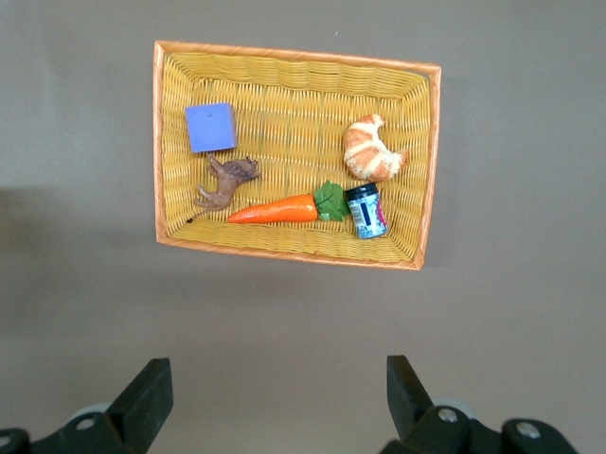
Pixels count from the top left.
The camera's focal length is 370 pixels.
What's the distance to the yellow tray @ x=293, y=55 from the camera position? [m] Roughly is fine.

0.49 m

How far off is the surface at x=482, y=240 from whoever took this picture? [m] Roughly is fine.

0.58 m

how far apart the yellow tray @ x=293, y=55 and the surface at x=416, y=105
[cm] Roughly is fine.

19 cm

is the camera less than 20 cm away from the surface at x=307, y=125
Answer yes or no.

no

